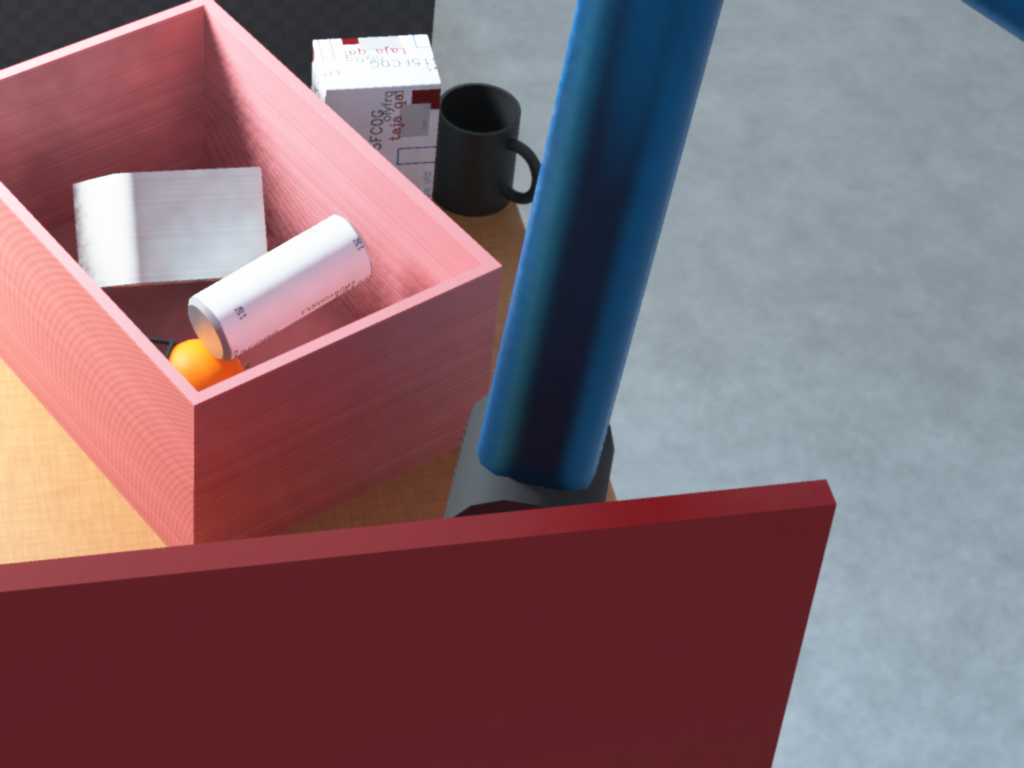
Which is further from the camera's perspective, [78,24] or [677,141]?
[78,24]

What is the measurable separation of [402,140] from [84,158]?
0.25 meters

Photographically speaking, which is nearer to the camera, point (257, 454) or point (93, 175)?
point (257, 454)

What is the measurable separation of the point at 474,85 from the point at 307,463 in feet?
1.42

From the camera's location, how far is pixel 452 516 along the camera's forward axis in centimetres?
174.5

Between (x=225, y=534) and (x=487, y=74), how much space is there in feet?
6.57

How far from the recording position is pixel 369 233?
2.02 metres

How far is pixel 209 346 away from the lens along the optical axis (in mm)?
1933

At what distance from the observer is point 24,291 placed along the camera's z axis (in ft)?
6.34

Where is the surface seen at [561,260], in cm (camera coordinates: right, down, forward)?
(3.0, -7.5, 160.6)

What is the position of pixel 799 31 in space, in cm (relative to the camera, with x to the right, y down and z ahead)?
(42.6, -52.2, 393.7)

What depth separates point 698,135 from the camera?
3.74 meters

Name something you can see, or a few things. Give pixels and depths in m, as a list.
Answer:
- bin (169, 225): 1.959 m

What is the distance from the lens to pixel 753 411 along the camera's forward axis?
10.970 feet

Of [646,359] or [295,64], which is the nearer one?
[295,64]

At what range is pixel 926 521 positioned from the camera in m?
3.23

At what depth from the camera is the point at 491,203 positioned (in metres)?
2.19

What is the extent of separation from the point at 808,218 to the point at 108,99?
1.70 meters
